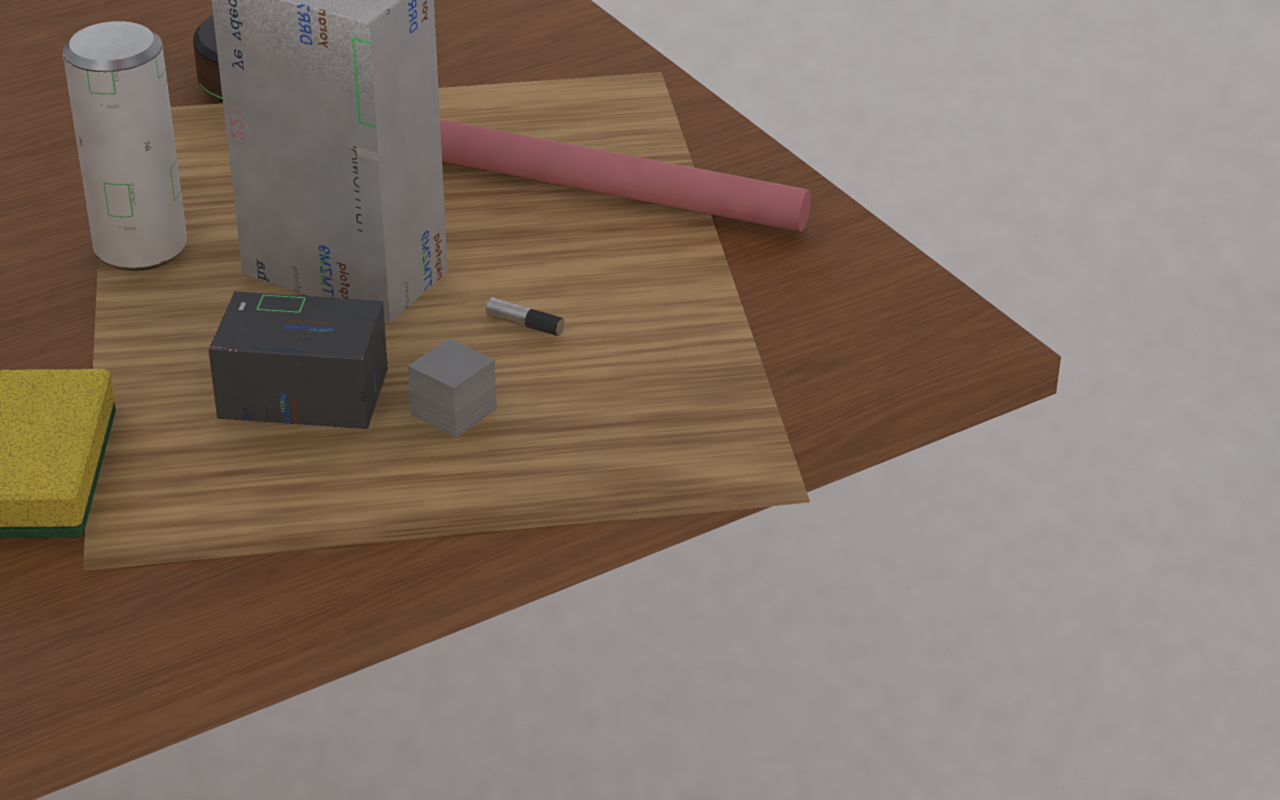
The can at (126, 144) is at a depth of 4.2 feet.
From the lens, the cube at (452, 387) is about 3.9 feet away.
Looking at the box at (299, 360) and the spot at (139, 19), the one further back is the spot at (139, 19).
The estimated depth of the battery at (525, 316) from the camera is 4.2 feet.
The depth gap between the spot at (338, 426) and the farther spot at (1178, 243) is 6.0 feet.
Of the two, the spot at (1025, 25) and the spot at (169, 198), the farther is the spot at (1025, 25).
